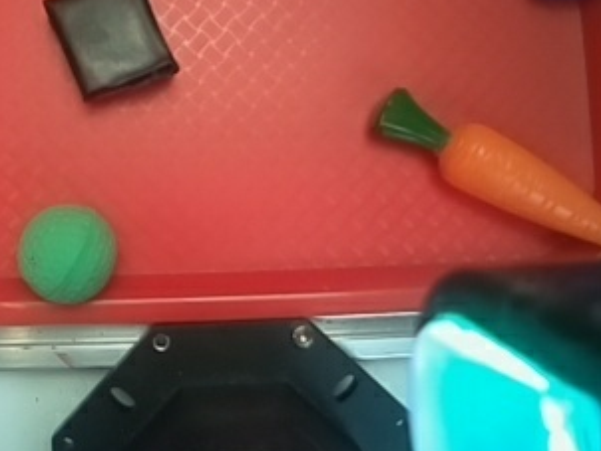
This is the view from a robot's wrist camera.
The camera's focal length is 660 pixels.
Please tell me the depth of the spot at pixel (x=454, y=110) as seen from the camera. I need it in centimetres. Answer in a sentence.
The spot at pixel (x=454, y=110) sits about 32.9 cm away.

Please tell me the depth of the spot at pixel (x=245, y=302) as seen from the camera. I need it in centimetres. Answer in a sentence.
The spot at pixel (x=245, y=302) sits about 29.7 cm away.

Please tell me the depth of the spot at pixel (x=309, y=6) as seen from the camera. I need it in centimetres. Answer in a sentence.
The spot at pixel (x=309, y=6) sits about 31.1 cm away.

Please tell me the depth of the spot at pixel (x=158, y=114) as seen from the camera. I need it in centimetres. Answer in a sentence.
The spot at pixel (x=158, y=114) sits about 29.9 cm away.

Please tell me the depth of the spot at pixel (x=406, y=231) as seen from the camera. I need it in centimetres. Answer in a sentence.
The spot at pixel (x=406, y=231) sits about 32.9 cm away.

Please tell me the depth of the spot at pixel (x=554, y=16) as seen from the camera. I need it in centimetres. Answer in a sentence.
The spot at pixel (x=554, y=16) sits about 33.6 cm away.

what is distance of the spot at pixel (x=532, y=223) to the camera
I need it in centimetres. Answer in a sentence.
It's roughly 34.1 cm from the lens.

